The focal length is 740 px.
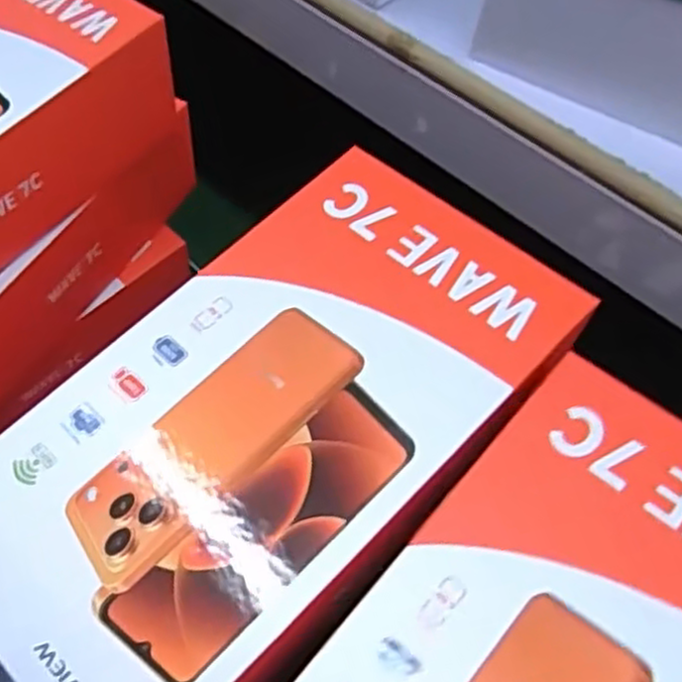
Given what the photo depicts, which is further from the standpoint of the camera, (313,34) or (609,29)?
(313,34)

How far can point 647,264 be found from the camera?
0.41 meters

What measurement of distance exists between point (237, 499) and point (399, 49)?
0.33 meters

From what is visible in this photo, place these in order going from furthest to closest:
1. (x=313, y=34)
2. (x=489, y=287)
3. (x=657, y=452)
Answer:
(x=313, y=34) > (x=489, y=287) > (x=657, y=452)

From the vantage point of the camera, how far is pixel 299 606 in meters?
0.18

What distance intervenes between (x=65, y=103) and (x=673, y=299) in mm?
310

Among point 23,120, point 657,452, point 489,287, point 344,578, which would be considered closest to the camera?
point 344,578

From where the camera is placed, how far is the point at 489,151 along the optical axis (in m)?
0.44

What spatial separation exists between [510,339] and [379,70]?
287 millimetres

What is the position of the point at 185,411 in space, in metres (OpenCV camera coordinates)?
(-0.043, 0.020, 0.199)

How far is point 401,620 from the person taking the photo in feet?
0.59

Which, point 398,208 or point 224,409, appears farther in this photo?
point 398,208

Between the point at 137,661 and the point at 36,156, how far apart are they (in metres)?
0.19

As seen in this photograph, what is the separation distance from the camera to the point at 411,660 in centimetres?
17.4

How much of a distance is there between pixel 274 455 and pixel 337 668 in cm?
5.3

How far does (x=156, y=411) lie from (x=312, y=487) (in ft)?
0.16

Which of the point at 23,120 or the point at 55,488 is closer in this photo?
the point at 55,488

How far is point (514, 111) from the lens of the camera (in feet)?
1.36

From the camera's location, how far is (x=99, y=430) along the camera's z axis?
194mm

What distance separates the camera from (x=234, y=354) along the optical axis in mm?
209

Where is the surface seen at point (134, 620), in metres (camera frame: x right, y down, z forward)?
(-0.050, 0.067, 0.169)

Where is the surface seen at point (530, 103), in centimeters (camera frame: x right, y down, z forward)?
(9.3, -12.1, 41.1)

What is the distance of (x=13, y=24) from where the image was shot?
0.28 meters
